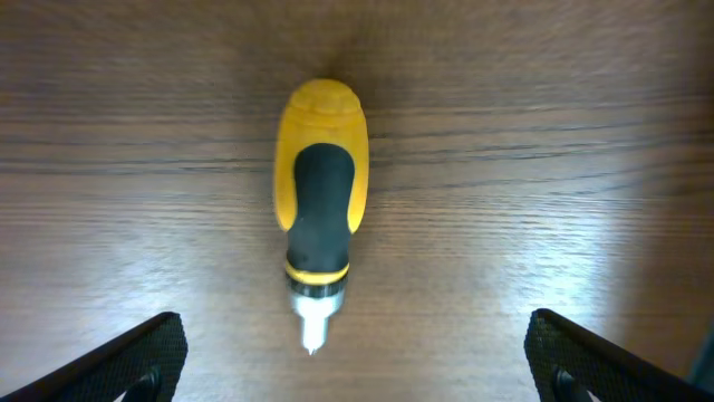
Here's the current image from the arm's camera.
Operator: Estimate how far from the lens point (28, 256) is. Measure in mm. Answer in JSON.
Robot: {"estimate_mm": 154}
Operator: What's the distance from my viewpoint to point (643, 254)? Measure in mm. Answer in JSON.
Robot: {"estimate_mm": 154}
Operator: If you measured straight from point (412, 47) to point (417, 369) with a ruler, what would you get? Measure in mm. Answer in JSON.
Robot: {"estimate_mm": 149}
